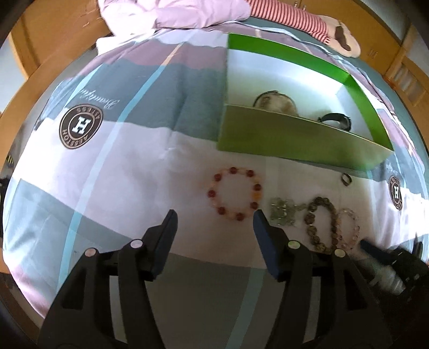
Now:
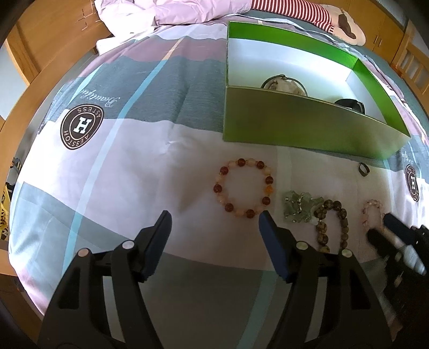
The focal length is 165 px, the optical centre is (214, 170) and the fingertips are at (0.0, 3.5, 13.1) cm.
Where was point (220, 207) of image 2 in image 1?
[213, 210]
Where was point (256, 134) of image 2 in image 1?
[248, 145]
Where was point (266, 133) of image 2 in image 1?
[256, 145]
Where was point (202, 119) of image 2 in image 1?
[198, 128]
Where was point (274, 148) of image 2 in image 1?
[263, 158]
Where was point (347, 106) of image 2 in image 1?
[335, 121]
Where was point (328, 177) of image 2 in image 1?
[312, 185]
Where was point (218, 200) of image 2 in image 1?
[212, 204]
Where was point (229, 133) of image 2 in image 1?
[223, 143]
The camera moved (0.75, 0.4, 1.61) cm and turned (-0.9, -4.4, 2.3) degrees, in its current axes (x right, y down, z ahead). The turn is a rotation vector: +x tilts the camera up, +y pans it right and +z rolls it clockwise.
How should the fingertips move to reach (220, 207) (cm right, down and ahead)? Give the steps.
Same point in image 1: (213, 210)
Lens distortion: small
Corrected for the turn = (213, 210) rotated by (0.9, 4.4, -2.3) degrees = (227, 207)
Disparity in x = 227 - 220 = 7 px, too small to triangulate
Depth ≈ 14.4 cm
Right of the camera = (x - centre x) × depth / focal length = (220 - 214) × 14.4 / 165 = 0.5 cm
Down from the camera = (y - centre y) × depth / focal length = (207 - 170) × 14.4 / 165 = 3.2 cm
From the fingertips = (right, down, depth) - fingertips = (0.5, 3.2, 14.4) - (0.0, 3.5, 13.1) = (0.5, -0.3, 1.3) cm
Between the fingers? maybe
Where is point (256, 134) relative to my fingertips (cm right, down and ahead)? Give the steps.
Same point in image 1: (248, 145)
Lens distortion: small
Corrected for the turn = (248, 145) rotated by (0.9, 4.4, -2.3) degrees = (260, 140)
Disparity in y = 140 - 134 = 6 px, too small to triangulate
Depth ≈ 15.5 cm
Right of the camera ≈ 4.2 cm
Down from the camera ≈ -3.5 cm
From the fingertips = (right, down, depth) - fingertips = (4.2, -3.5, 15.5) - (0.0, 3.5, 13.1) = (4.2, -7.0, 2.4) cm
Between the fingers? no
